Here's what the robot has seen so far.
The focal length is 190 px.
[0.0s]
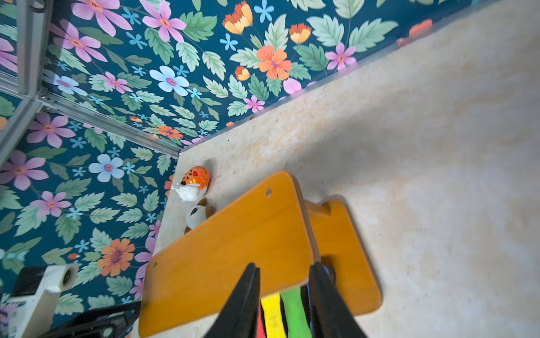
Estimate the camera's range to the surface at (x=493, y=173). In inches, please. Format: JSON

{"estimate_in": 8.0}

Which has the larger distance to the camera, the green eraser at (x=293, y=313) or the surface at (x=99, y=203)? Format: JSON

{"estimate": "surface at (x=99, y=203)"}

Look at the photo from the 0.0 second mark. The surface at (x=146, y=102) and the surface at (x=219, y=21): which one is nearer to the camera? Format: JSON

{"estimate": "surface at (x=219, y=21)"}

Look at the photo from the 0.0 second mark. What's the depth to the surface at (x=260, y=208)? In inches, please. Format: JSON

{"estimate_in": 7.5}

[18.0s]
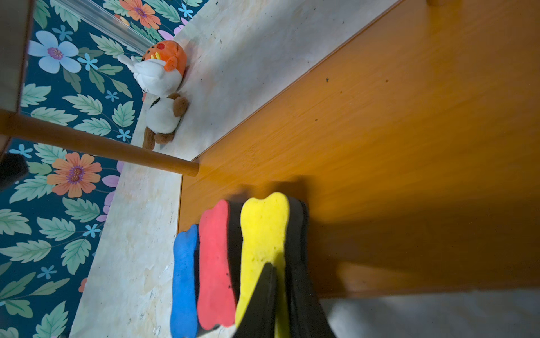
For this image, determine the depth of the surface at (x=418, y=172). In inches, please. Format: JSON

{"estimate_in": 3.4}

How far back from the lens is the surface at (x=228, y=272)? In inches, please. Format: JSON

{"estimate_in": 4.5}

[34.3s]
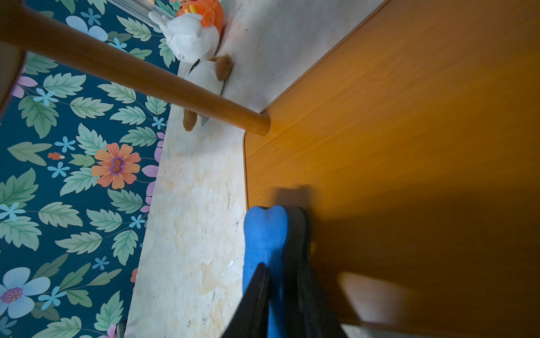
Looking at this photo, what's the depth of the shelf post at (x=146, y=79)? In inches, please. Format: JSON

{"estimate_in": 3.8}

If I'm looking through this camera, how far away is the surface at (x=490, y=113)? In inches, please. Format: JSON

{"estimate_in": 2.6}

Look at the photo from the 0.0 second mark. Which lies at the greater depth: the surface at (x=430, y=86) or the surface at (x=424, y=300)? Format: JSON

{"estimate": "surface at (x=430, y=86)"}

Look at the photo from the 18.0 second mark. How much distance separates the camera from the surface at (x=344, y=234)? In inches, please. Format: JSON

{"estimate_in": 3.9}

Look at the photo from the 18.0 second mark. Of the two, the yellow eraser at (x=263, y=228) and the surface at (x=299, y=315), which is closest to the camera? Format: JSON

{"estimate": "surface at (x=299, y=315)"}

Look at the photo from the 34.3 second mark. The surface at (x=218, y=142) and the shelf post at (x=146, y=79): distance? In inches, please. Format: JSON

{"estimate_in": 5.6}

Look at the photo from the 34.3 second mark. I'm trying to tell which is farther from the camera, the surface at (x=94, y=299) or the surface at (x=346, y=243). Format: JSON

{"estimate": "surface at (x=94, y=299)"}

